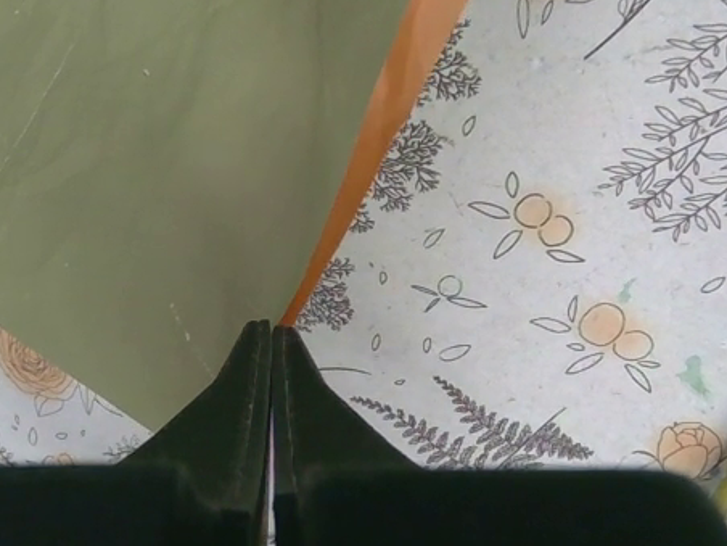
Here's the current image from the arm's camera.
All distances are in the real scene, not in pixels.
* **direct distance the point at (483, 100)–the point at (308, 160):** 4.9 cm.
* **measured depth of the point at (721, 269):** 18.4 cm.
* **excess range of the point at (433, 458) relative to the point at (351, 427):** 13.2 cm.
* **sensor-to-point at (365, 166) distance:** 18.9 cm.
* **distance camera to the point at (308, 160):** 19.1 cm.
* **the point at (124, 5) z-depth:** 18.8 cm.
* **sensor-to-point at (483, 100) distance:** 18.3 cm.
